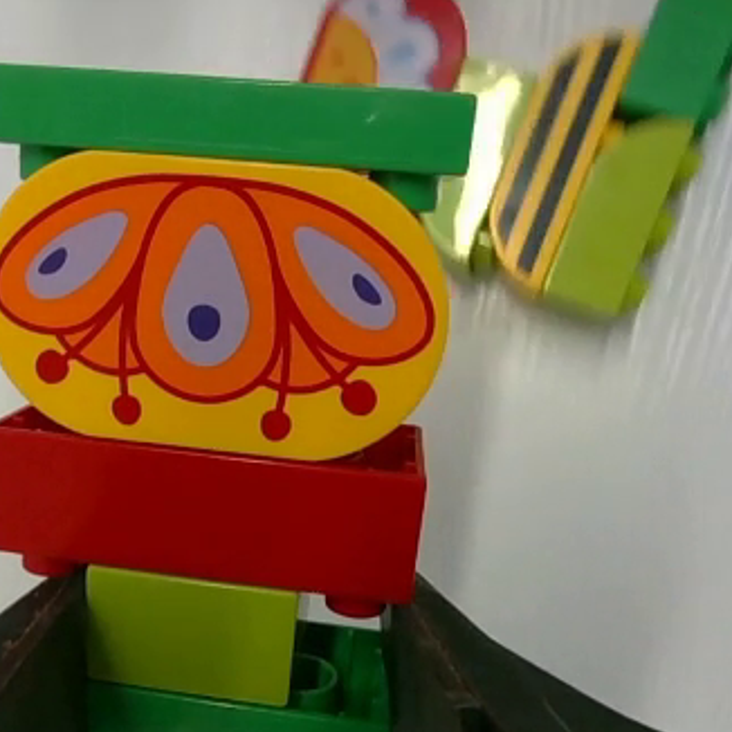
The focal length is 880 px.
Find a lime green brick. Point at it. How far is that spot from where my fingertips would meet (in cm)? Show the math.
Where the fingertips would meet: pixel (240, 589), depth ≈ 14.9 cm
Lime green brick: pixel (165, 634), depth ≈ 13.1 cm
Ahead = object depth - fingertip depth = 13.1 - 14.9 = -1.8 cm
Right of the fingertips ≈ -1.0 cm
Down from the fingertips ≈ 0.5 cm
Distance = √(ahead² + right² + down²) = √((-1.8)² + (-1.0)² + 0.5²) = 2.1 cm
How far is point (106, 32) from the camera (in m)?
0.271
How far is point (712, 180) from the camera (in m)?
0.233
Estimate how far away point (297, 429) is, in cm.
11.8
